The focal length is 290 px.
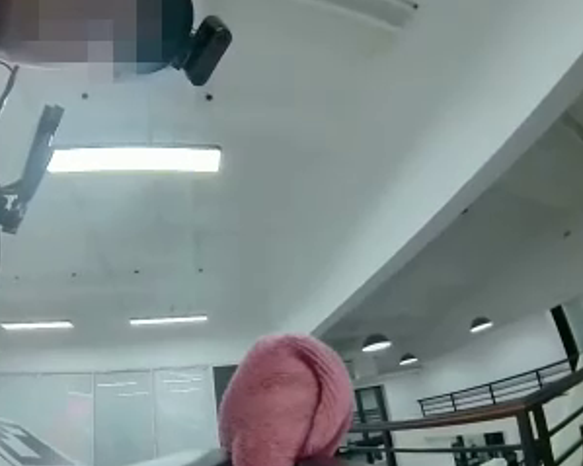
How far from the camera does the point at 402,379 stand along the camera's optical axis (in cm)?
770.5

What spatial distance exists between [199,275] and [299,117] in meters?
3.100

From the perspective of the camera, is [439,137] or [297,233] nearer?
[439,137]

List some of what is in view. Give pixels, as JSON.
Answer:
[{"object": "cloth", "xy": [277, 427]}]

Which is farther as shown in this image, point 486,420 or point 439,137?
point 439,137

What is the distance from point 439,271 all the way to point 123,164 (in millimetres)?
5351

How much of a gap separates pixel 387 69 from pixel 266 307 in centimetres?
449.3

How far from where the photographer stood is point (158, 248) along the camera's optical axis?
3950 millimetres

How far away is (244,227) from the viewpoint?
3.929 metres

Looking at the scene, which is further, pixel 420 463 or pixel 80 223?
pixel 420 463

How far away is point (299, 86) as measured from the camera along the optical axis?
2496 mm

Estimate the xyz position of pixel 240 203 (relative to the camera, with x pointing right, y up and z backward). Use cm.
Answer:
(-61.0, 36.4, -356.2)

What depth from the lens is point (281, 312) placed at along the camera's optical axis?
449.7 cm

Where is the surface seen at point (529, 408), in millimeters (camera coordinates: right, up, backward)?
(1186, -776, -1041)

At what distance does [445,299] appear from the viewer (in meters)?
6.112

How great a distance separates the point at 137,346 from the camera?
4572mm

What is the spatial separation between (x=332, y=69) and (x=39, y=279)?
5078 millimetres

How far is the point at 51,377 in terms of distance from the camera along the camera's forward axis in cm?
378.0
